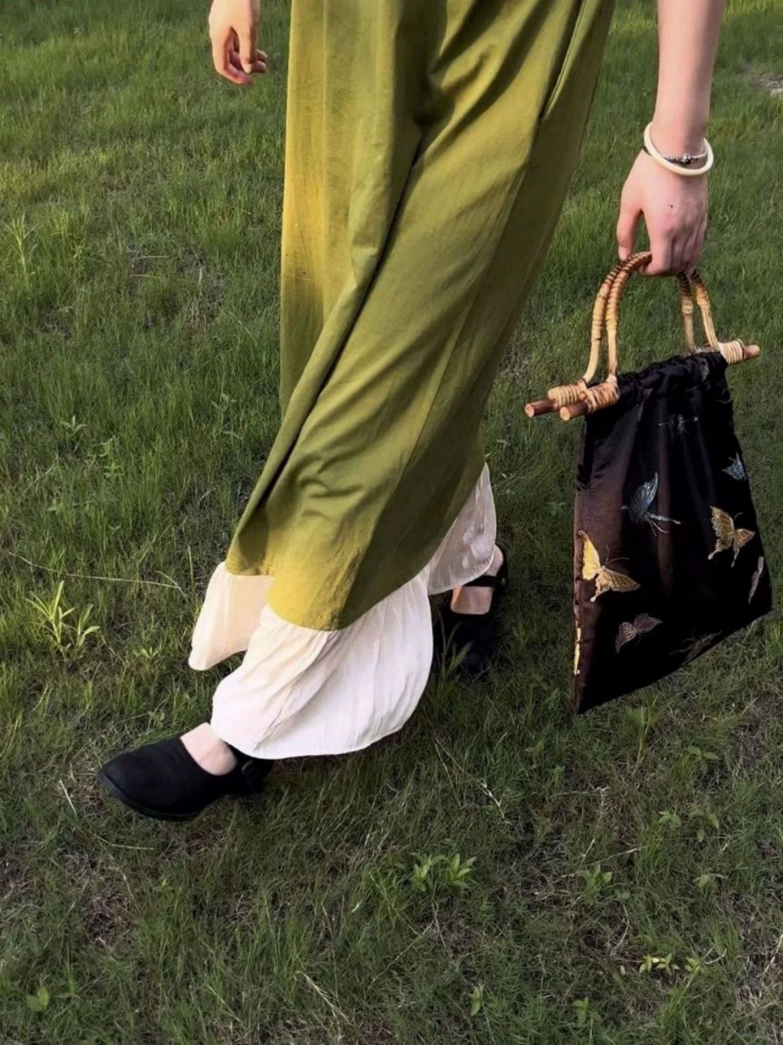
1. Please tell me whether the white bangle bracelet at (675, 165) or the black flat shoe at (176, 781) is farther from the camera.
The black flat shoe.
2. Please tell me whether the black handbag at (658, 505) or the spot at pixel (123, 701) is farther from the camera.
The spot at pixel (123, 701).
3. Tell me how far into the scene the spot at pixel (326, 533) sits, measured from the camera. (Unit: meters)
Maybe 1.581 meters.
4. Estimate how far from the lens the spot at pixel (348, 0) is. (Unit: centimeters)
It's 147.2 centimeters away.
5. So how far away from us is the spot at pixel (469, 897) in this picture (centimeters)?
Approximately 174.3 centimeters.
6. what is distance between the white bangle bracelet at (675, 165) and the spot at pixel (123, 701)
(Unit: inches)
Just about 34.7 inches.
